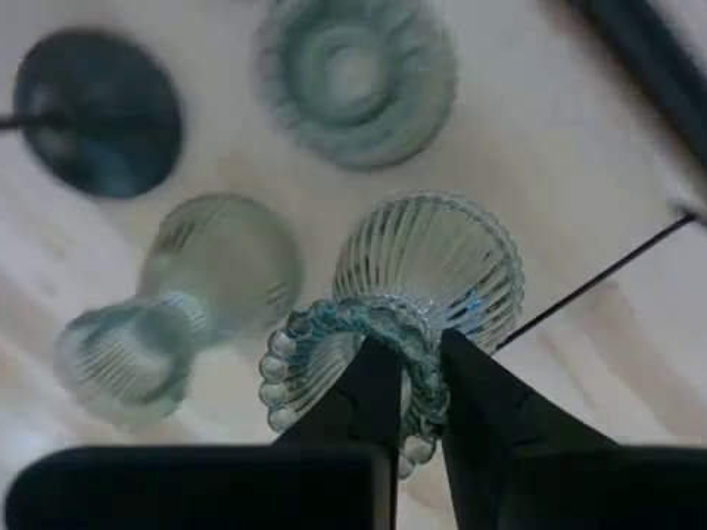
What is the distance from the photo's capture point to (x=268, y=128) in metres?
0.203

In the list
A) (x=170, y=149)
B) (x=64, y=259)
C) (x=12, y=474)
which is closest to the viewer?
(x=170, y=149)

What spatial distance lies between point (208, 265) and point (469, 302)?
144mm

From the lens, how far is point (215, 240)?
8.67 inches

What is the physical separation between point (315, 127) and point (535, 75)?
0.090 meters

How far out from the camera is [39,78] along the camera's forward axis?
0.200 metres

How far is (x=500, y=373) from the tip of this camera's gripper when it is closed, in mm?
32

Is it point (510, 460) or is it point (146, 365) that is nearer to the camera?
point (510, 460)

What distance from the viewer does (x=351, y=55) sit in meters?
0.189

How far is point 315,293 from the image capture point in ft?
0.738

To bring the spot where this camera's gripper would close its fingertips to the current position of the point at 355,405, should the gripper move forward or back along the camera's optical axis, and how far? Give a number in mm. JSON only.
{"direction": "back", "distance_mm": 41}

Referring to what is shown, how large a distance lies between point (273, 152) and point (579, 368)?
17.2cm

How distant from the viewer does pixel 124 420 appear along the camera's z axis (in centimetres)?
15.7

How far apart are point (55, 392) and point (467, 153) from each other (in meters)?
0.303

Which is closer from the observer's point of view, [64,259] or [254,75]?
[254,75]

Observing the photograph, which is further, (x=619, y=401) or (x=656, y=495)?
(x=619, y=401)

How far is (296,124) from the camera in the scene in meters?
0.200

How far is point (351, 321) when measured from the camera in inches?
3.99

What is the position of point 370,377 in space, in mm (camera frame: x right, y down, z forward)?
(3, 18, 77)

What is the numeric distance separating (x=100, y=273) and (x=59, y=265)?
0.084 ft

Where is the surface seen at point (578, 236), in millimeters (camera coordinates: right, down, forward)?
(97, -12, 202)

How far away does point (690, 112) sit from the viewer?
18.5 cm

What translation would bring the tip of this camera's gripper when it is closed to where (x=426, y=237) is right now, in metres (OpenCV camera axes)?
(0.003, -0.025, 0.008)

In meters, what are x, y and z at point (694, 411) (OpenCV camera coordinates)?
(0.164, 0.070, 0.221)

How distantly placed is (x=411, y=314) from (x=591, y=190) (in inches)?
5.26

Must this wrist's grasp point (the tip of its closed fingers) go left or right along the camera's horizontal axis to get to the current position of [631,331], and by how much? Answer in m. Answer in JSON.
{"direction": "right", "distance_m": 0.113}

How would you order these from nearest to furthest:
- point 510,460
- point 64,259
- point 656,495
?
1. point 656,495
2. point 510,460
3. point 64,259
